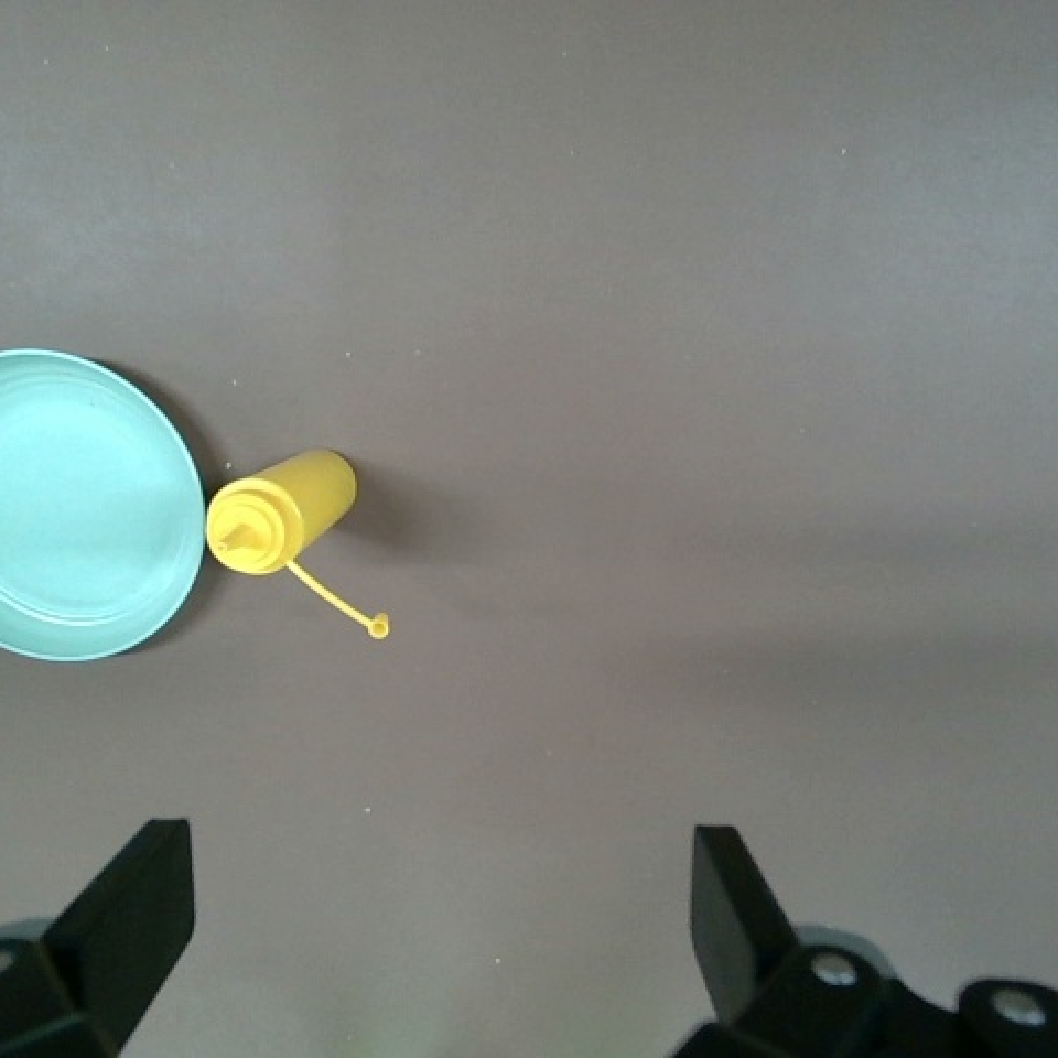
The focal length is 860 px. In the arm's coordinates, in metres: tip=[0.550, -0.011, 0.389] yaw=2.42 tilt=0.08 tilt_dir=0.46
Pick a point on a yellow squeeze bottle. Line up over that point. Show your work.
Yellow squeeze bottle: at (267, 516)
Going straight down, the gripper lands at: (501, 509)
Error right in the image ≈ -0.106 m
Error up in the image ≈ 0.022 m
Image right, in the arm's axes = (cos(yaw), sin(yaw)) = (cos(2.42), sin(2.42)) = (-0.751, 0.661)
Image up, in the arm's axes = (-sin(yaw), cos(yaw)) = (-0.661, -0.751)
Move = error right × image right + error up × image up = -0.106 × (-0.751, 0.661) + 0.022 × (-0.661, -0.751) = (0.065, -0.087) m
New position = tip + move = (0.550, -0.011) + (0.065, -0.087) = (0.615, -0.098) m
Distance to move = √(0.065² + (-0.087)²) = 0.109 m
Lined up to begin with (within 0.02 m)? 0.109 ≥ 0.02, so no
